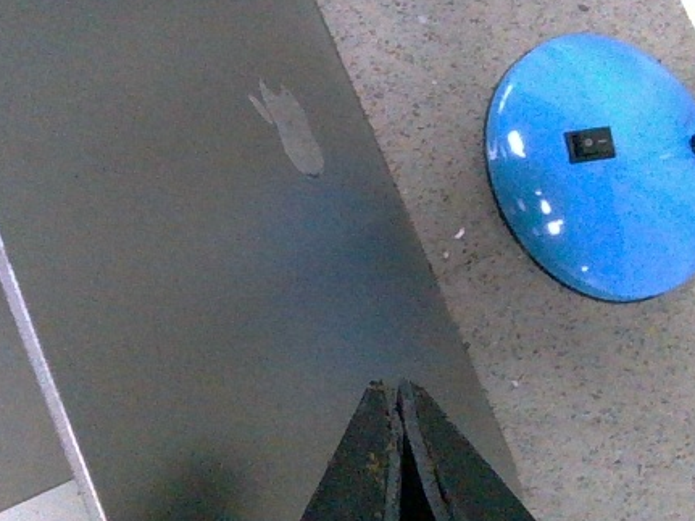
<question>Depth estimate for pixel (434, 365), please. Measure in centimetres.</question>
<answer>Roughly 25.8 centimetres from the viewpoint.</answer>
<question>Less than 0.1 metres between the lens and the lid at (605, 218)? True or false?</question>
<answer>false</answer>
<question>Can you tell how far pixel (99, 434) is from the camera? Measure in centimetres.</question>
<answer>Maybe 8.9 centimetres.</answer>
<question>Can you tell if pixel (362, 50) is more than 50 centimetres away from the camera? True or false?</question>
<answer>false</answer>
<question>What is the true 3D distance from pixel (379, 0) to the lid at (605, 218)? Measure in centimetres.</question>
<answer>About 15.1 centimetres apart.</answer>
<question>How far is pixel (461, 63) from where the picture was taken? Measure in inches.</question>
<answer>The depth is 12.7 inches.</answer>
